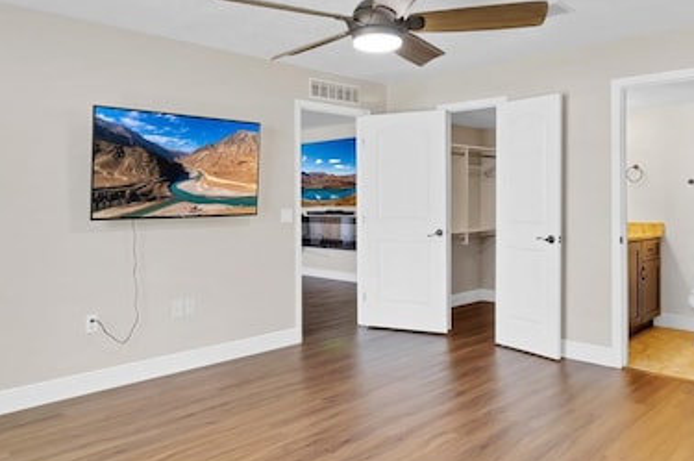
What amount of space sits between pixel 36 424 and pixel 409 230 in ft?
11.1

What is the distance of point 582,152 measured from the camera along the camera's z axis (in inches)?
177

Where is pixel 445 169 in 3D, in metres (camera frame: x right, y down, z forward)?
(0.92, -0.58, 5.29)

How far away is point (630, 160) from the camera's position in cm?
609

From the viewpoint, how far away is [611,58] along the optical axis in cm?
427

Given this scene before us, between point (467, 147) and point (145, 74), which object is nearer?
point (145, 74)

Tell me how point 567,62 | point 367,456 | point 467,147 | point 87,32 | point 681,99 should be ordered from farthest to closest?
point 467,147
point 681,99
point 567,62
point 87,32
point 367,456

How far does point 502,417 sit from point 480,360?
1195 millimetres

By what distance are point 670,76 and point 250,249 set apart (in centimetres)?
346

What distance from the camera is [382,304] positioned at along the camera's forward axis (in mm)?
5661

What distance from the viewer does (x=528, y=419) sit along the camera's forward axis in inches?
133

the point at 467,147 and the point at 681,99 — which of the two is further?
the point at 467,147

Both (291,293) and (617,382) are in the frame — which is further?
(291,293)

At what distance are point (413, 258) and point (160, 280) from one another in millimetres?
2368

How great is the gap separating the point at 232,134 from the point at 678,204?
445 centimetres

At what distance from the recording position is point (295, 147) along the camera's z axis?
5041 millimetres

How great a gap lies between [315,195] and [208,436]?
5615mm

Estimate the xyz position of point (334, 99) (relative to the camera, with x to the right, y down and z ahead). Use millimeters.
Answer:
(-121, -1261, 5375)

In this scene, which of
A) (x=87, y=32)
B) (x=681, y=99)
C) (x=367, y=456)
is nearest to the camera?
(x=367, y=456)

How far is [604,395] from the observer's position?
12.4 ft

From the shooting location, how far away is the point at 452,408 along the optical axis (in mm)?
3572

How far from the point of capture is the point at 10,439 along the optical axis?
3.20m

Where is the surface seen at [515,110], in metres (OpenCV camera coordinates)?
(1.44, -1.03, 4.80)
